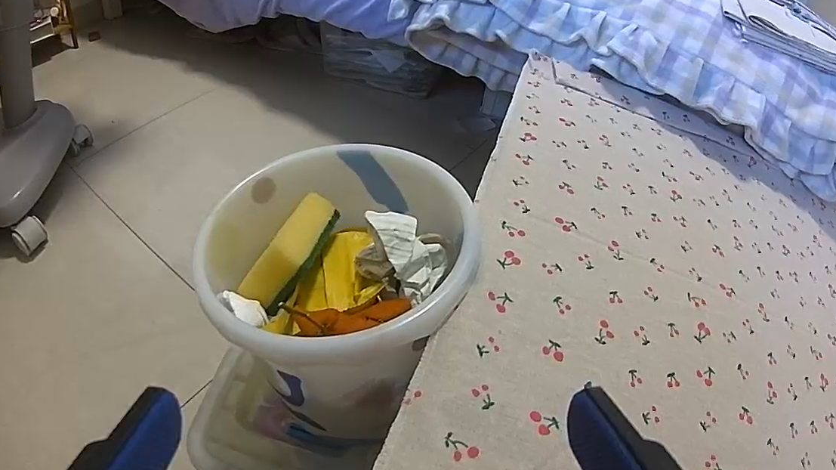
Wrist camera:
Could you estimate how far the white bucket is from the camera (inches)? Roughly is fine. Answer: The range from the camera to the white bucket is 11 inches.
distance camera the yellow sponge at pixel (293, 252)
Answer in inches. Roughly is fine. Answer: The camera sees the yellow sponge at pixel (293, 252) at a depth of 12 inches.
